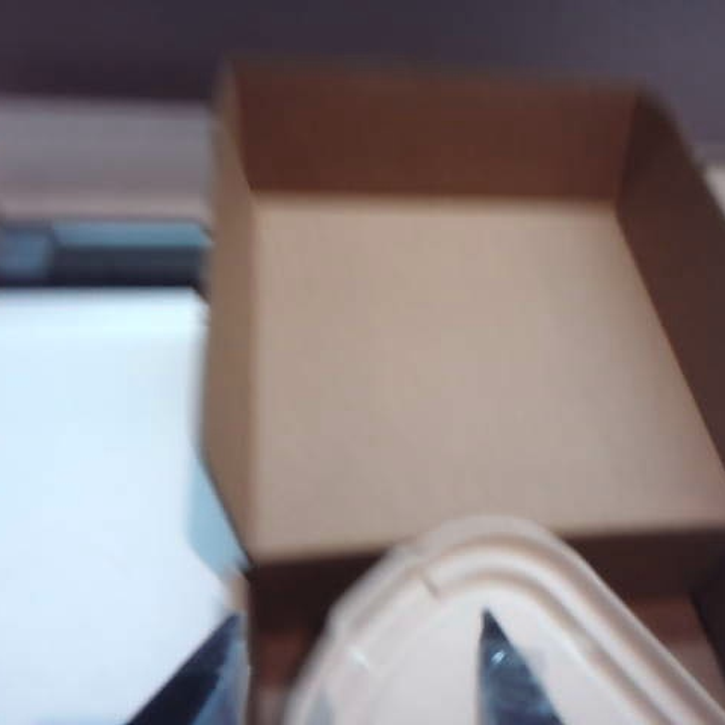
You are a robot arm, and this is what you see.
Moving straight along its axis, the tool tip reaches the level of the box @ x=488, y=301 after 0.240 metres.
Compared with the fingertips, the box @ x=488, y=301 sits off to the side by 0.035 metres to the right.
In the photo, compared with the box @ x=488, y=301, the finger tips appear lower.
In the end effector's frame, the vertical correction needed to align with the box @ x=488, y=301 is 0.054 metres down.
